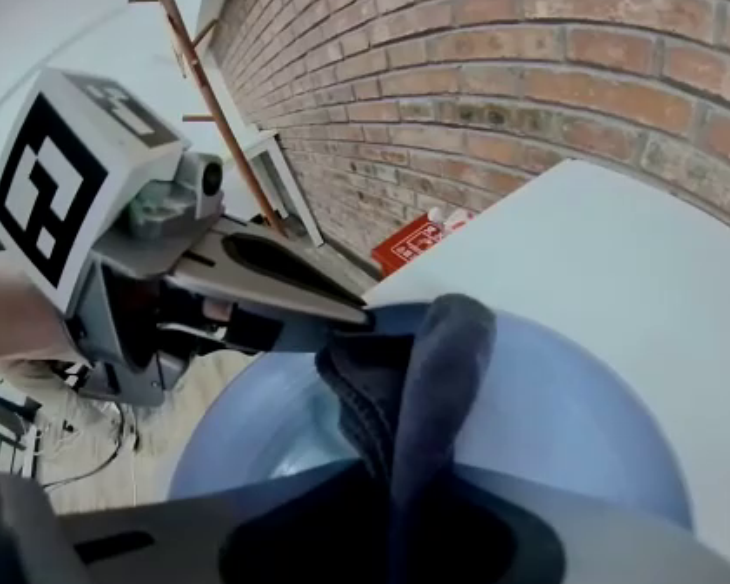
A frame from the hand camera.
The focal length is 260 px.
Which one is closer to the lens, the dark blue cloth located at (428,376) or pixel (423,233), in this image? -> dark blue cloth located at (428,376)
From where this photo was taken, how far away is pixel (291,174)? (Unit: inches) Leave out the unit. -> 60.1
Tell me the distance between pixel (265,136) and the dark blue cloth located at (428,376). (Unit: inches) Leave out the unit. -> 63.6
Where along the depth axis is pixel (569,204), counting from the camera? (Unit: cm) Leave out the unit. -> 23.2
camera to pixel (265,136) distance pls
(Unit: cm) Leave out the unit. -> 132.4
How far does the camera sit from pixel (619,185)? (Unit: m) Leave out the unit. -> 0.236
